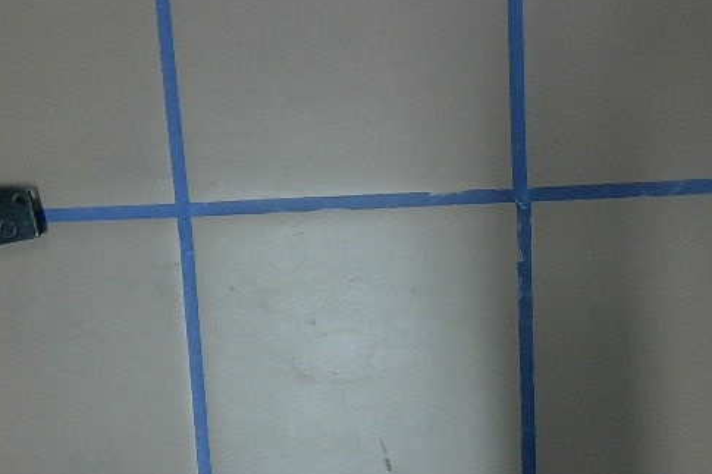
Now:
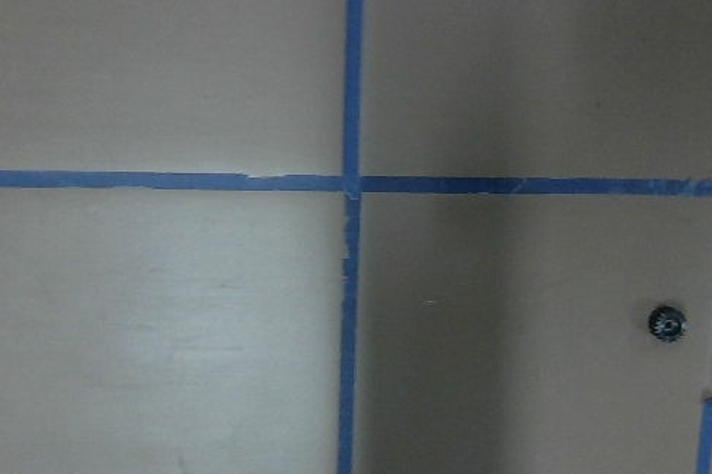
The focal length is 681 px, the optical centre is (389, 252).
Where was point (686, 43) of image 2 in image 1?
out of view
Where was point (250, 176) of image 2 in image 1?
[432, 194]
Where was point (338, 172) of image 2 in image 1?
[509, 185]
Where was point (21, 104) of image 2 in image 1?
[242, 147]
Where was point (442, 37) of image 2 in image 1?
[599, 59]
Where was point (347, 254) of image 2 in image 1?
[521, 258]
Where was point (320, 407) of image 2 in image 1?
[503, 396]
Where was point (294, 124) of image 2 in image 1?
[470, 146]
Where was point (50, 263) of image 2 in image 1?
[268, 279]
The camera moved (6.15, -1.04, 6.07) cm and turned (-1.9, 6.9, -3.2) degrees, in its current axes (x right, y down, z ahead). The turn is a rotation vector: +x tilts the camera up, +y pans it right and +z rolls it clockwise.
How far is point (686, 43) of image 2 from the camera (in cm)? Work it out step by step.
In image 1: out of view, so can't triangulate
Estimated depth ≈ 41.3 cm
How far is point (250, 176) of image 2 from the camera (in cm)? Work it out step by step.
In image 1: (432, 194)
Lens distortion: small
With the camera's turn undone = (432, 194) rotated by (1.9, -6.9, 3.2) degrees = (354, 171)
Disparity in x = 354 − 250 = 104 px
Pixels from centre = 354 − 389 = -35 px
Depth = (focal length × move right − pixels from centre × move ahead) / disparity = (681 × 6.15 − (-35) × 6.07) / 104 = (4188.15 − (-212.45)) / 104 = 4400.6 / 104 = 42.3 cm
